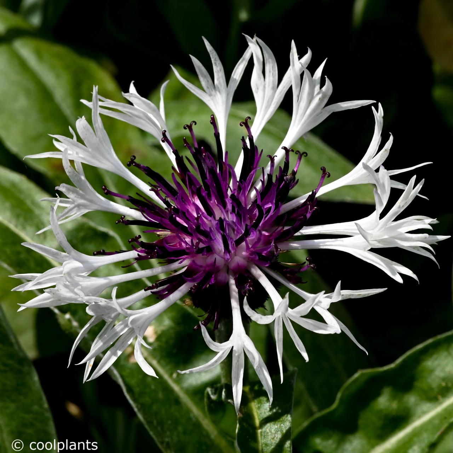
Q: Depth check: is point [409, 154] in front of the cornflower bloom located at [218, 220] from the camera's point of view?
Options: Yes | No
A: No
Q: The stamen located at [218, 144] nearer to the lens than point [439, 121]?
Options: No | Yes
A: Yes
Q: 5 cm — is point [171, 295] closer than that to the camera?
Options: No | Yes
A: No
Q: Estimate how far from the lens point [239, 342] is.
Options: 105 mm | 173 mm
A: 105 mm
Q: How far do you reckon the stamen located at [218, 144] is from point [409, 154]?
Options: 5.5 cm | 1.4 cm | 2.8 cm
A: 5.5 cm
